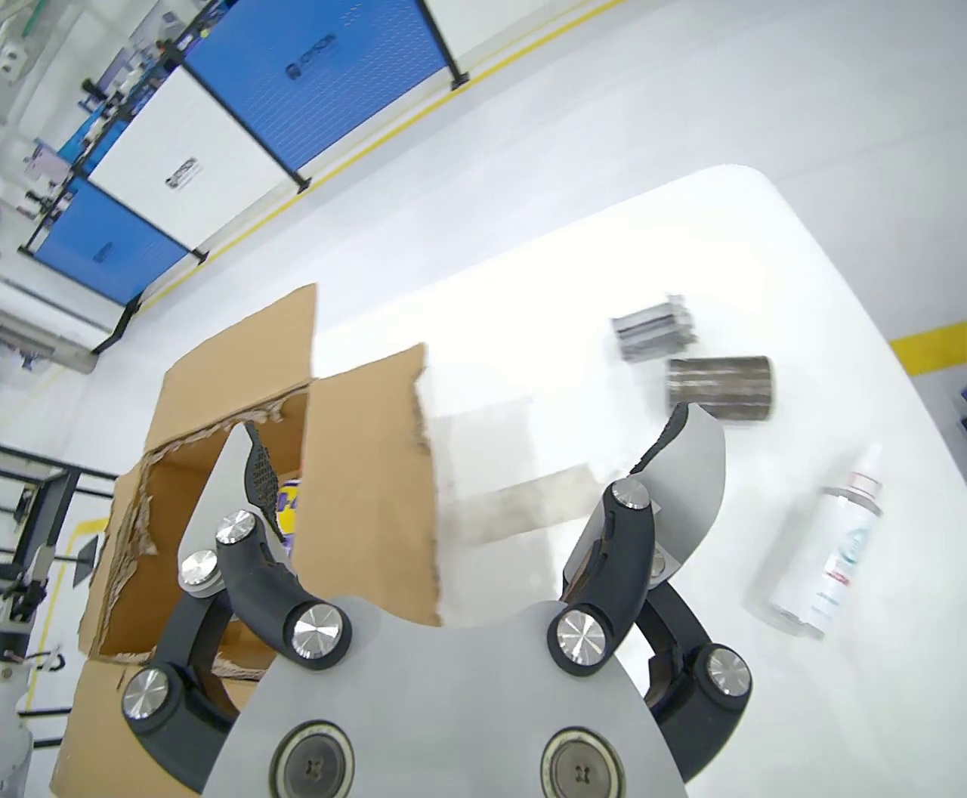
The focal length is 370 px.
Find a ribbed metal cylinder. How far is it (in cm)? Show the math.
Pixel: (653, 328)
Edge pixels: (617, 347), (691, 317)
Apparent size = sqrt((691 - 617)^2 + (347 - 317)^2) = 80 px
Real size: about 6.7 cm
Depth = focal length * real size / apparent size = 370 * 6.7 / 80 = 31.0 cm
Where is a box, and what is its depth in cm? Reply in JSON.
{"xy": [363, 469], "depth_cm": 26.9}
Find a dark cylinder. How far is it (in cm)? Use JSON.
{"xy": [721, 388], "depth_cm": 27.1}
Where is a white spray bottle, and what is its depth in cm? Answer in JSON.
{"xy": [827, 560], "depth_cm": 20.7}
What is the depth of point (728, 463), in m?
0.288
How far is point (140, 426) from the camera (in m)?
2.613
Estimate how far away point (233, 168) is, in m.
2.695
